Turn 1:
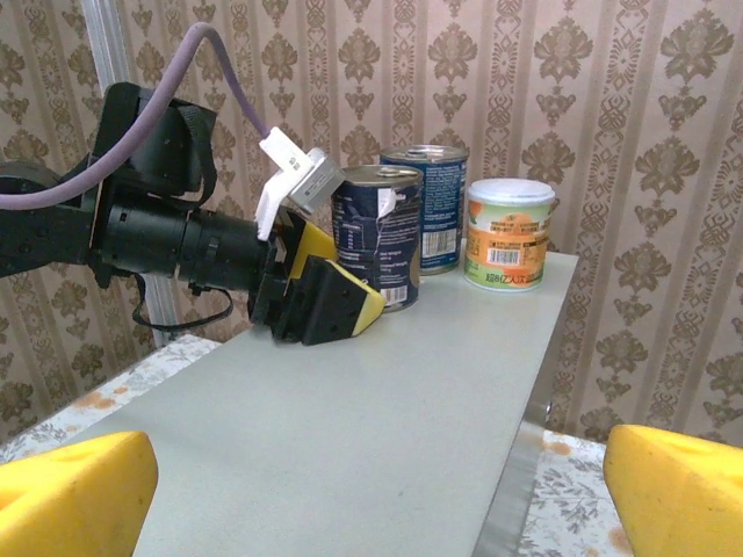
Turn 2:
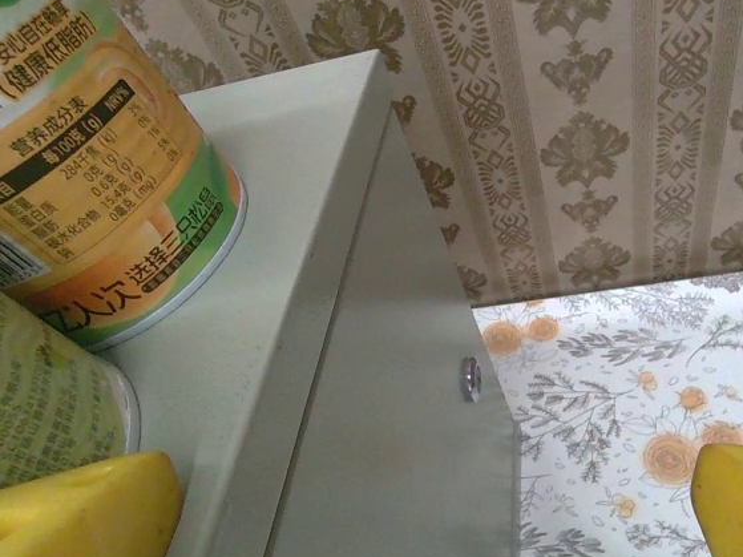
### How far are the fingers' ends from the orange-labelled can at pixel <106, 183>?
9.0 cm

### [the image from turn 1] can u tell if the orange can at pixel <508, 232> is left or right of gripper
right

